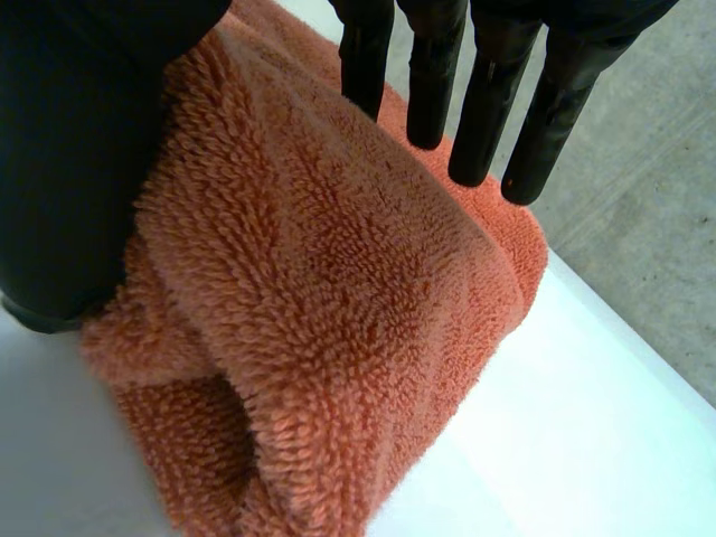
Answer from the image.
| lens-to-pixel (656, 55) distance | 570mm |
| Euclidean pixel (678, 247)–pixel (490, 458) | 547mm |
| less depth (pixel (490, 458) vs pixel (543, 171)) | pixel (543, 171) |
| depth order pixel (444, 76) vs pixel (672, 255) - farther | pixel (672, 255) |
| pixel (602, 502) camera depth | 183mm |
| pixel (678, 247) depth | 555mm |
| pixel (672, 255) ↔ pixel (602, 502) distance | 496mm |
